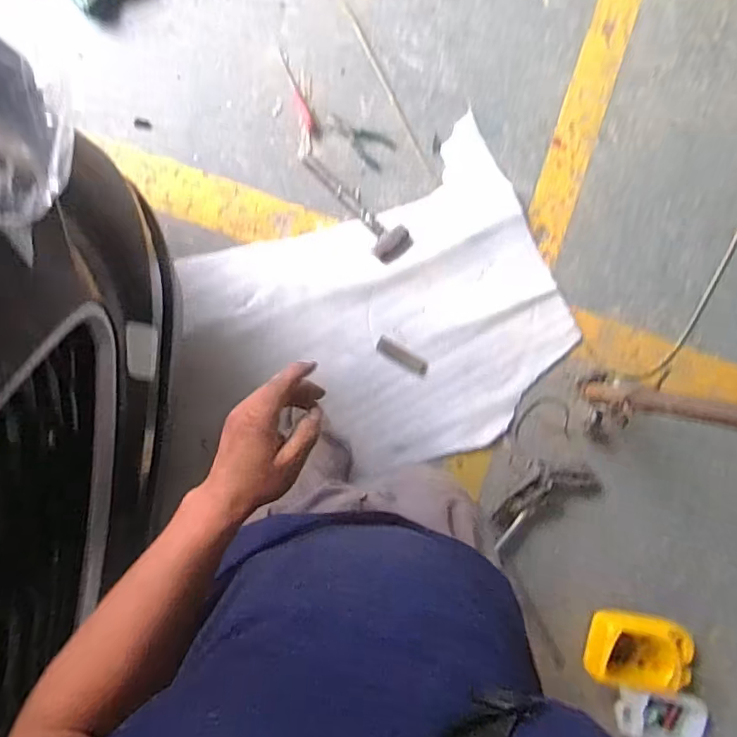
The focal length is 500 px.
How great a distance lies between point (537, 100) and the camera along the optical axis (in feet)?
4.63

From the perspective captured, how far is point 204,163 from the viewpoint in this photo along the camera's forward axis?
1310mm

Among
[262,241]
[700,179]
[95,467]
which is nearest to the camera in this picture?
[95,467]

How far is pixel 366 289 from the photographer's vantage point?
53.56 inches

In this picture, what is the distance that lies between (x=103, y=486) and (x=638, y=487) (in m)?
1.38

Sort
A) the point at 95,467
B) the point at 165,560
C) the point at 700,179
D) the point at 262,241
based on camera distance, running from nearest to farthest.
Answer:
the point at 165,560, the point at 95,467, the point at 262,241, the point at 700,179

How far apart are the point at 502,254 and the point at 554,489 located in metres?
0.66

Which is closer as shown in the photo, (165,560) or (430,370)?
(165,560)

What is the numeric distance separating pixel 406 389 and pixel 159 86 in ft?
3.36

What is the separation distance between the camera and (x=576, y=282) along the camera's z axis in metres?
1.47

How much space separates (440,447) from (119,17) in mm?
1388

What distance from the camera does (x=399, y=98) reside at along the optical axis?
136.7cm

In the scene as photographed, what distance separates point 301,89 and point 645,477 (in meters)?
1.45

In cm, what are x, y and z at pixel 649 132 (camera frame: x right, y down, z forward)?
(81.2, -68.0, 145.3)

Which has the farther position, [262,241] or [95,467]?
[262,241]

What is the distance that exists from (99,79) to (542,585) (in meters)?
1.78

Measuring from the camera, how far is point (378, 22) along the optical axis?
135.9 cm

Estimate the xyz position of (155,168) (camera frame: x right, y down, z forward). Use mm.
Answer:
(-547, -514, 1292)

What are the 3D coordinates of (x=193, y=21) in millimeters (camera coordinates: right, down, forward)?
(-456, -903, 1311)

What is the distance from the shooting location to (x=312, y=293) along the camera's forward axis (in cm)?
135.6

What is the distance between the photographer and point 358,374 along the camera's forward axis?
4.515 feet

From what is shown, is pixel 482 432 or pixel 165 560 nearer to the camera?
pixel 165 560

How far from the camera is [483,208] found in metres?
1.38
